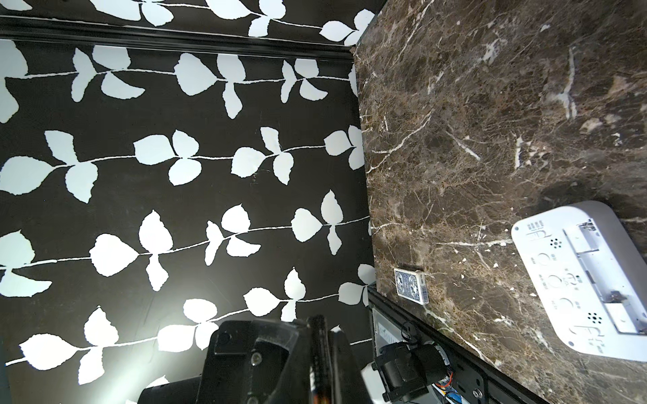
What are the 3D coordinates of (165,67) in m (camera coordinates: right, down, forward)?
(-0.405, -0.343, 0.593)

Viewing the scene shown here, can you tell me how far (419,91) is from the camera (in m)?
0.46

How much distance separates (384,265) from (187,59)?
76.1cm

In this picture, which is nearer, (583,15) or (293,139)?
(583,15)

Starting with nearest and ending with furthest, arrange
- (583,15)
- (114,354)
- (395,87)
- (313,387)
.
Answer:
(313,387) < (583,15) < (395,87) < (114,354)

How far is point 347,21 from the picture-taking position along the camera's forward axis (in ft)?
1.99

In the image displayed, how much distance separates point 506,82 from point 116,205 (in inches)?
32.25

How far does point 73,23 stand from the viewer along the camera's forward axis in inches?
20.45

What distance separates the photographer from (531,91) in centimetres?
28.7

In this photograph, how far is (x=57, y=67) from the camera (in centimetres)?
53.1

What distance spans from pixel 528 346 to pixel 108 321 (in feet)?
2.82

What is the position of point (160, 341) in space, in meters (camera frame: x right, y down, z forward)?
(-0.419, 0.328, 0.593)

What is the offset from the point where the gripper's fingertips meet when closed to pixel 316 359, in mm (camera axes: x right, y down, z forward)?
(-2, 10, 2)

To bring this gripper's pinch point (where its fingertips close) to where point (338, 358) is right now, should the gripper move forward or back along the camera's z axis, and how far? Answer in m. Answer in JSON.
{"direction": "back", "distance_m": 0.020}

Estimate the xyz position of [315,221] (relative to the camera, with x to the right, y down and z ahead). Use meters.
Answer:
(-0.015, 0.040, 0.724)

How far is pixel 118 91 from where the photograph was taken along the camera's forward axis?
0.56 meters

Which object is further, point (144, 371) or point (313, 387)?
point (144, 371)

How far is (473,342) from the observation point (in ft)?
1.34

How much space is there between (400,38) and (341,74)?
0.883ft

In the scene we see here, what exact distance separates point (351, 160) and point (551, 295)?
577mm

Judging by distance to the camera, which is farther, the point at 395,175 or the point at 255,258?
the point at 255,258

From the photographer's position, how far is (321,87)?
0.72 meters

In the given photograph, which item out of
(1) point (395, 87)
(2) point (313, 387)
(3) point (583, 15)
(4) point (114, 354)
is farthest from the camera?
(4) point (114, 354)

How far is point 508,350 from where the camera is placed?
350mm

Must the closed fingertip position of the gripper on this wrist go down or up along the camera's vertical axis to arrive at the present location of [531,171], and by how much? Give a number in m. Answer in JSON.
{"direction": "up", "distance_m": 0.095}

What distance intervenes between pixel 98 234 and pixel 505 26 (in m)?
0.88

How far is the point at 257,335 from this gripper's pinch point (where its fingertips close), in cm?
7.6
